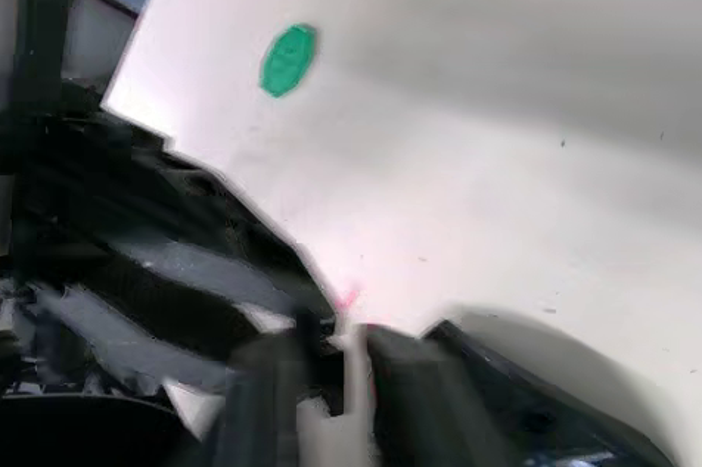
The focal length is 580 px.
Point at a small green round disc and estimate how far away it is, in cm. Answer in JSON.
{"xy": [288, 59], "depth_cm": 36.0}
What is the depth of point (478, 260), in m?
0.225
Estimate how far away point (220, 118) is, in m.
0.411
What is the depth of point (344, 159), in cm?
29.9
